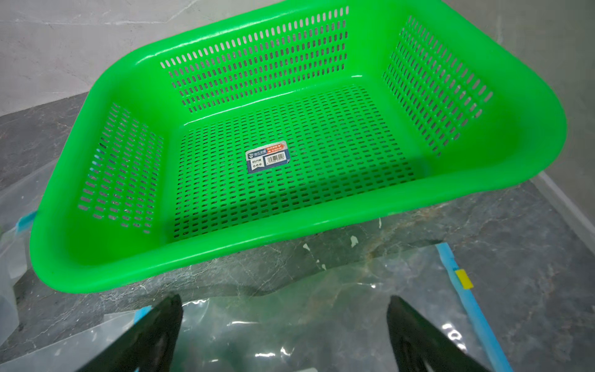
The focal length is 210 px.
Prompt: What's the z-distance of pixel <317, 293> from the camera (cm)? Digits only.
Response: 18.7

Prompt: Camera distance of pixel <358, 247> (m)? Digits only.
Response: 0.201

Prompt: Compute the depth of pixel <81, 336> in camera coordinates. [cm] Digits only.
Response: 20.3

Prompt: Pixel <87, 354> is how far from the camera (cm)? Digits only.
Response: 19.5

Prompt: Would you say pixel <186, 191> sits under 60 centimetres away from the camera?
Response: yes

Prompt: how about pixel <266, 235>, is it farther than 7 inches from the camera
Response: no

